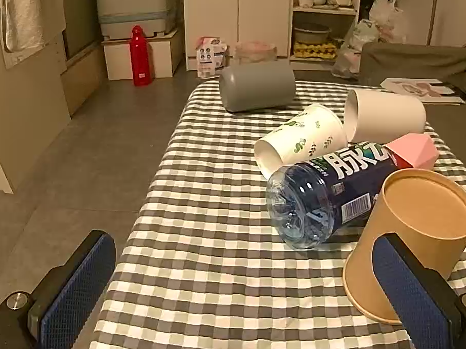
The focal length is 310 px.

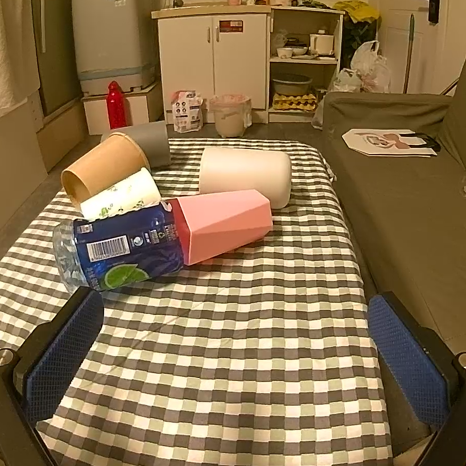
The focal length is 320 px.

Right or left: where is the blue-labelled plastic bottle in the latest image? left
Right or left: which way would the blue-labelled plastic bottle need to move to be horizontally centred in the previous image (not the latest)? left
